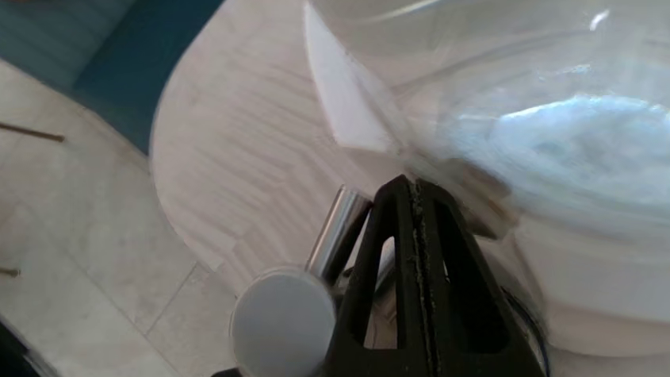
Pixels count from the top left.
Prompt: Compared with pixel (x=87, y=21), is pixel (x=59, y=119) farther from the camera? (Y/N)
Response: Y

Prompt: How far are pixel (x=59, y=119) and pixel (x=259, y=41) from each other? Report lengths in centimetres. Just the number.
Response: 149.9

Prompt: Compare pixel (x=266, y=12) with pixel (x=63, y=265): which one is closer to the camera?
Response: pixel (x=266, y=12)

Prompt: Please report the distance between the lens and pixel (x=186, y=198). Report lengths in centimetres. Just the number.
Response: 46.4

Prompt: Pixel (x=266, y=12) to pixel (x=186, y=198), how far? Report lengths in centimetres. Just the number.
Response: 19.1

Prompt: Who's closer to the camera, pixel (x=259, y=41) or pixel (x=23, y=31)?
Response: pixel (x=259, y=41)

